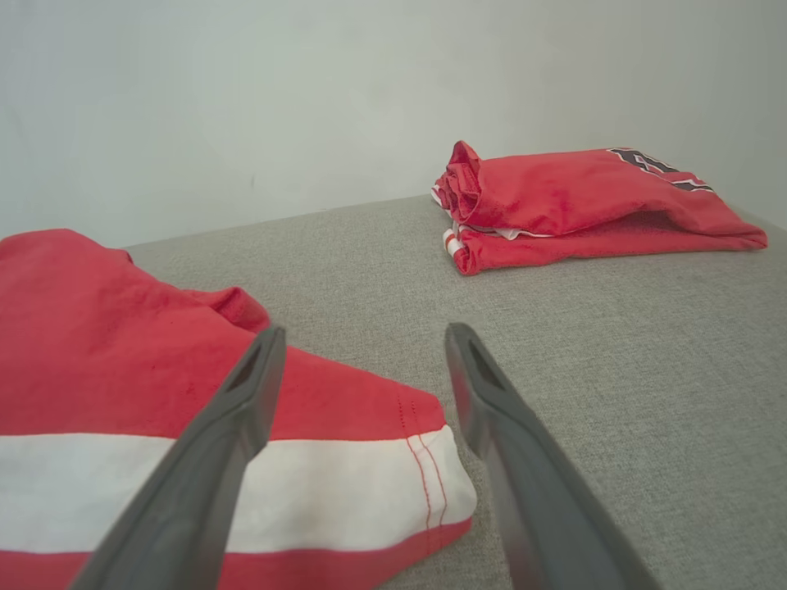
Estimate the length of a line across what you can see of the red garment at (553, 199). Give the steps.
Physical size: about 20.5 cm
Edge pixels: (445, 209), (708, 186)
Size in the image = sqrt((708 - 445)^2 + (209 - 186)^2) = 264 px
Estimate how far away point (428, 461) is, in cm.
15.2
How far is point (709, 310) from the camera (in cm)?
22.2
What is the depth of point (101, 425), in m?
0.149
